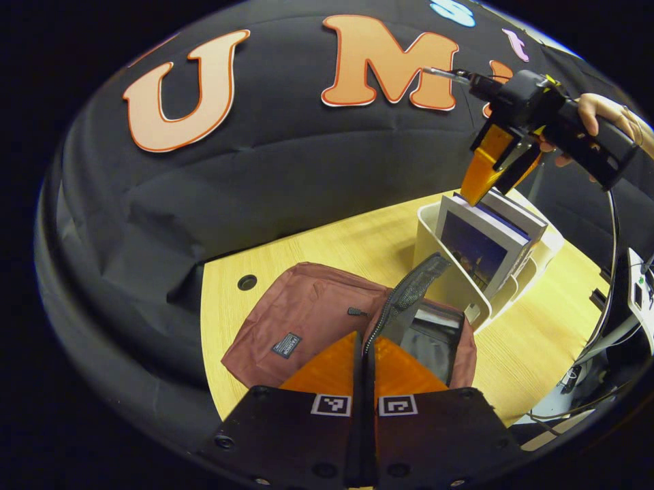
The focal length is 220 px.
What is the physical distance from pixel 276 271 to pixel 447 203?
1.446ft

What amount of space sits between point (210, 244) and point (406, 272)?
536 millimetres

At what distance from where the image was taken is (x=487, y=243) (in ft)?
0.837

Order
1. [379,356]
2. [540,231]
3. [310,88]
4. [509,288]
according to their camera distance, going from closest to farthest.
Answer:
[379,356] < [540,231] < [509,288] < [310,88]

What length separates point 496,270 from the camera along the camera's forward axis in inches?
9.81

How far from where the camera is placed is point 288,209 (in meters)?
0.571

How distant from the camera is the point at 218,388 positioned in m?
0.318

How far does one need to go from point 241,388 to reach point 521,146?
1.924ft

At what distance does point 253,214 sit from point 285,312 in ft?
1.052

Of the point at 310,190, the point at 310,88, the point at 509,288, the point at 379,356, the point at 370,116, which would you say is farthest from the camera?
the point at 310,190

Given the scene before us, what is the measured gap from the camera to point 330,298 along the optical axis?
0.360m

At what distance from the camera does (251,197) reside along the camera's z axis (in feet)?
1.648

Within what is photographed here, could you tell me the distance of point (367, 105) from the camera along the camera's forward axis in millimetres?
389

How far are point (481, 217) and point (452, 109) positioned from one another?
0.447 m

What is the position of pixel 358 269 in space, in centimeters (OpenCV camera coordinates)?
(7.6, 6.7, 52.0)

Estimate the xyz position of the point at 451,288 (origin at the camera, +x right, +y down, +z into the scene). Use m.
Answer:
(0.217, 0.088, 0.332)

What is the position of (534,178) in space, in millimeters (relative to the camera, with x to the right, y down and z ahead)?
(1093, -429, 716)

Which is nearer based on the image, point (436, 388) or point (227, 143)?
point (436, 388)

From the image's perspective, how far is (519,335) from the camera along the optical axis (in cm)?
27.9

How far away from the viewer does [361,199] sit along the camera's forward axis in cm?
62.0

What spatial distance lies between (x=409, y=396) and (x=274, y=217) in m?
0.564

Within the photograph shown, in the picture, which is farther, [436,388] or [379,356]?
[379,356]

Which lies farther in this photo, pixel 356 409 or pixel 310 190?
pixel 310 190
